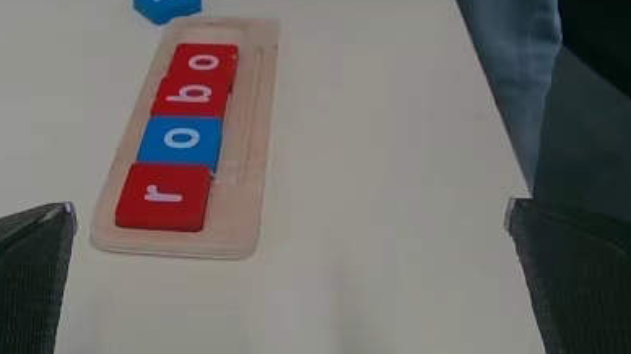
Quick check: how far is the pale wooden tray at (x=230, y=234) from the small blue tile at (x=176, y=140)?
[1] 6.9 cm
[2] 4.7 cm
2

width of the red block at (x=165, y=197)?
2.9 cm.

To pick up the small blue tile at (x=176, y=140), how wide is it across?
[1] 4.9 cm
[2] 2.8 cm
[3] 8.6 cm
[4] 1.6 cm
2

